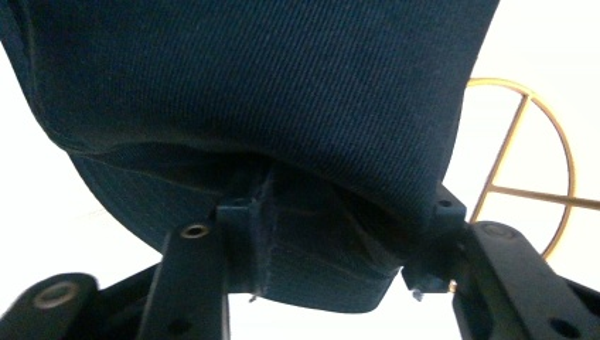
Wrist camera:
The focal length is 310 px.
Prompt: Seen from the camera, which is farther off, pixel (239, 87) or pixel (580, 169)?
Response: Pixel (580, 169)

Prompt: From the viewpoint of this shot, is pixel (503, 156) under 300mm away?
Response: Yes

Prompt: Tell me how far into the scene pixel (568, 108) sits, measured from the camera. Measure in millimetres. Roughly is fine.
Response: 232mm

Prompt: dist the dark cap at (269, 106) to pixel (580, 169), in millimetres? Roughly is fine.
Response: 284mm

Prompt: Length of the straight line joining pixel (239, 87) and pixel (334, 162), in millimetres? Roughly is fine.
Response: 26mm

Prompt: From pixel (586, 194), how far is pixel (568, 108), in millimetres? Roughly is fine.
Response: 70mm

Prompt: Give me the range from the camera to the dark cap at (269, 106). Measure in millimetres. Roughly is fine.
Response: 66mm

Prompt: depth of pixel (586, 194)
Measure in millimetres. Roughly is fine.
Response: 240mm

